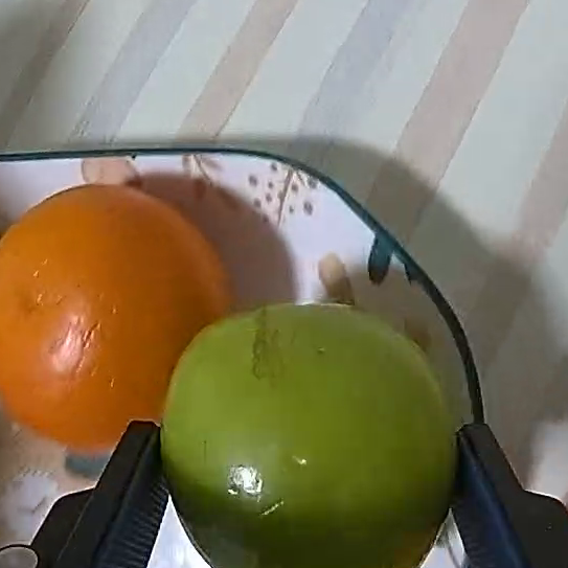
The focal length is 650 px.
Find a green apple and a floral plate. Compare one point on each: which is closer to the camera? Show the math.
Green apple: pixel (312, 449), depth ≈ 9.0 cm
Floral plate: pixel (415, 282), depth ≈ 13.6 cm
Comparison: 9.0 < 13.6
Closer to the camera: green apple
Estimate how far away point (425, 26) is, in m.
0.177
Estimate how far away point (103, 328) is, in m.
0.127
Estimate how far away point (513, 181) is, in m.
0.163
